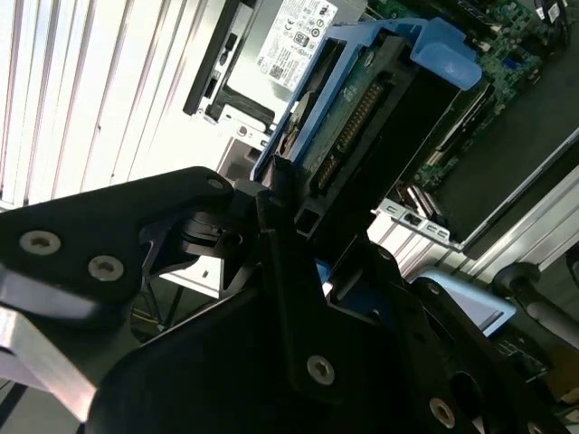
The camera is 0.501 meters above the table.
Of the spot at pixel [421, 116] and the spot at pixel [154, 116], the spot at pixel [154, 116] is lower.
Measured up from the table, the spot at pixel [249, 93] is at 0.160 meters.
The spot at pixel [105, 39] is 0.000 meters above the table.
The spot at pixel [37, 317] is 0.458 meters above the table.
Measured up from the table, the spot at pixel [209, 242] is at 0.414 meters.
